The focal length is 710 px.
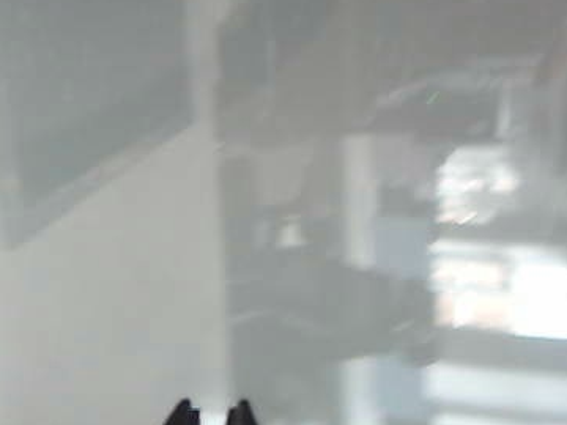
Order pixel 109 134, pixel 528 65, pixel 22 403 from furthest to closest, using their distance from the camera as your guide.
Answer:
pixel 22 403 → pixel 109 134 → pixel 528 65

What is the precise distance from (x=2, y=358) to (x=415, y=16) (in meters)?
0.30

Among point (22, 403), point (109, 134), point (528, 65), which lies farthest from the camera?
point (22, 403)

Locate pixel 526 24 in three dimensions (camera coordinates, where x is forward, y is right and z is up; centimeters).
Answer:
(29.5, 10.2, 7.9)

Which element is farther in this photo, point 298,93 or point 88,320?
point 88,320

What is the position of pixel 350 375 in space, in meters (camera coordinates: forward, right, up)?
(0.386, 0.035, -0.085)

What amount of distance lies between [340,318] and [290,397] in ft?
0.19

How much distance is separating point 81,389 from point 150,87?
0.622ft

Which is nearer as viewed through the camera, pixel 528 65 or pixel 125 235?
pixel 528 65

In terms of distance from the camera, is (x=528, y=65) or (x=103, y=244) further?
(x=103, y=244)

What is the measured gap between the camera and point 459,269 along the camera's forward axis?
1.145 ft

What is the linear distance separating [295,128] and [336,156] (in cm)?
2.4

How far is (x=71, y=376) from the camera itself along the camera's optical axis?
0.42 meters

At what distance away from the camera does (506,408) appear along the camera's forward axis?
1.234 ft

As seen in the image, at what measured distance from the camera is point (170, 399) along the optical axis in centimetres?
41.8

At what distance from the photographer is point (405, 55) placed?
1.026ft

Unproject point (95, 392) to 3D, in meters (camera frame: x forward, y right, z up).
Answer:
(0.426, -0.109, -0.104)

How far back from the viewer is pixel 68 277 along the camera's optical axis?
397 millimetres

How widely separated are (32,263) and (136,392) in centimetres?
9.5

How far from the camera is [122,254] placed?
38.6cm

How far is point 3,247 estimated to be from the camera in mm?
398

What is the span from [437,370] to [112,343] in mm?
178

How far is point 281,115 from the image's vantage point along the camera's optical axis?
33.7 centimetres
